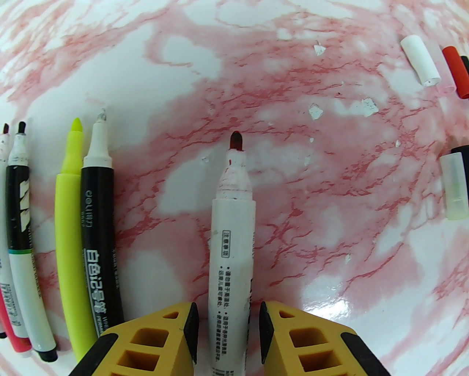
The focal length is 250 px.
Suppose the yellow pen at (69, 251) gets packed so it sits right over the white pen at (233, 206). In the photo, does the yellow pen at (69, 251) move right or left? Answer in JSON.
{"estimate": "right"}
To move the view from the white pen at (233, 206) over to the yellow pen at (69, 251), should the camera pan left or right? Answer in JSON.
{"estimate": "left"}
